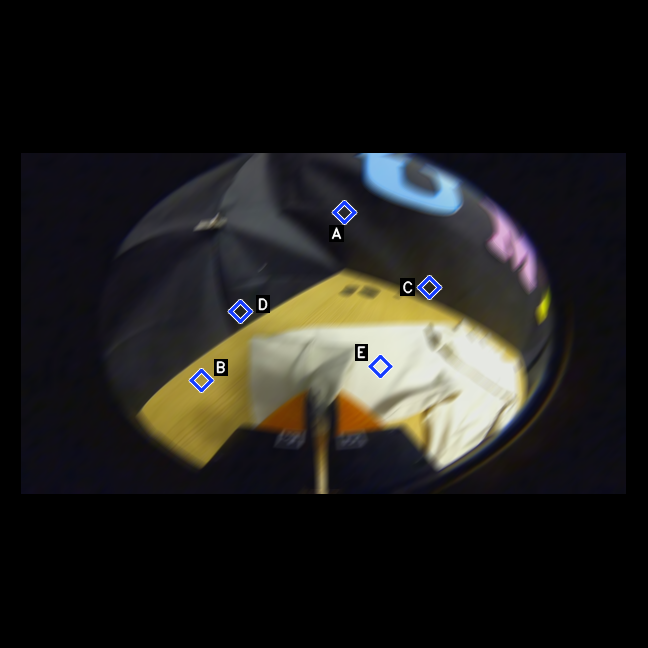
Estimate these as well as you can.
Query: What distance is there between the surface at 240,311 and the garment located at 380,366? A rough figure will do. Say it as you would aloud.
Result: fifty-three centimetres
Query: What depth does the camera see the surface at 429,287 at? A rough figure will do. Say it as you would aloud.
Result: forty centimetres
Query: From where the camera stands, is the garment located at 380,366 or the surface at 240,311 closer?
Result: the garment located at 380,366
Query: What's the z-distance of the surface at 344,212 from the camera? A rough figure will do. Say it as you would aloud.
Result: thirty-three centimetres
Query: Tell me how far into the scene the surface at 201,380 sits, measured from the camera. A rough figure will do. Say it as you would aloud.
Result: fourteen centimetres
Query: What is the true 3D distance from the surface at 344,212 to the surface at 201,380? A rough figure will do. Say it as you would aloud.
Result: fifty-five centimetres
